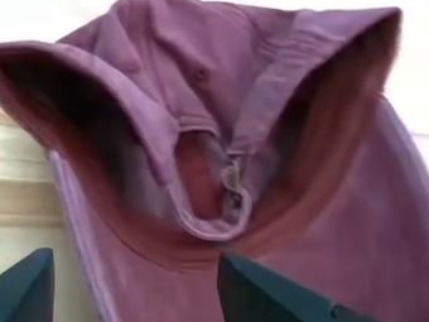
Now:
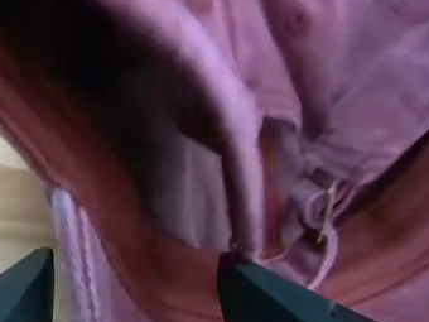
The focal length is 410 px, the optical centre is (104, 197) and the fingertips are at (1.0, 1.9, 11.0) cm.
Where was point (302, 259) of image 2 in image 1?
[231, 215]
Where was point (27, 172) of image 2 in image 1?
[44, 182]
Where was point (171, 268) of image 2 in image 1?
[143, 232]
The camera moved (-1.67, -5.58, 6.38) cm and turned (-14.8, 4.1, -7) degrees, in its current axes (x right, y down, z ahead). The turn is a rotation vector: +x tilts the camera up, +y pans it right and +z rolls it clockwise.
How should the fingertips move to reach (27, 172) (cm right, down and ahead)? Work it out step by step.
Same point in image 1: (44, 182)
Lens distortion: small
With the camera's turn undone = (44, 182) rotated by (14.8, -4.1, 7) degrees = (19, 62)
Disparity in y = 62 - 172 = -110 px
Pixels from centre = 62 - 197 = -135 px
Depth = (focal length × move down - pixels from centre × move ahead) / disparity = (410 × (-5.58) - (-135) × 6.38) / (-110) = (-2287.8 - (-861.3)) / (-110) = -1426.5 / (-110) = 13.0 cm
Right of the camera = (x - centre x) × depth / focal length = (27 - 104) × 13.0 / 410 = -2.4 cm
Down from the camera = (y - centre y) × depth / focal length = (172 - 197) × 13.0 / 410 = -0.8 cm
Offset = (right, down, depth) - fingertips = (-2.4, -0.8, 13.0) - (1.0, 1.9, 11.0) = (-3.4, -2.7, 2.0) cm
Between the fingers? no
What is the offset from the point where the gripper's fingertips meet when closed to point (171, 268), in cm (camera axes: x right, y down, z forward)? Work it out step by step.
Same point in image 1: (143, 232)
Lens distortion: small
With the camera's turn undone = (143, 232) rotated by (14.8, -4.1, 7) degrees = (116, 128)
Disparity in y = 128 - 268 = -140 px
Pixels from centre = 128 - 197 = -69 px
Depth = (focal length × move down - pixels from centre × move ahead) / disparity = (410 × (-5.58) - (-69) × 6.38) / (-140) = (-2287.8 - (-440.22)) / (-140) = -1847.58 / (-140) = 13.2 cm
Right of the camera = (x - centre x) × depth / focal length = (171 - 104) × 13.2 / 410 = 2.2 cm
Down from the camera = (y - centre y) × depth / focal length = (268 - 197) × 13.2 / 410 = 2.3 cm
Offset = (right, down, depth) - fingertips = (2.2, 2.3, 13.2) - (1.0, 1.9, 11.0) = (1.2, 0.4, 2.2) cm
Between the fingers? no
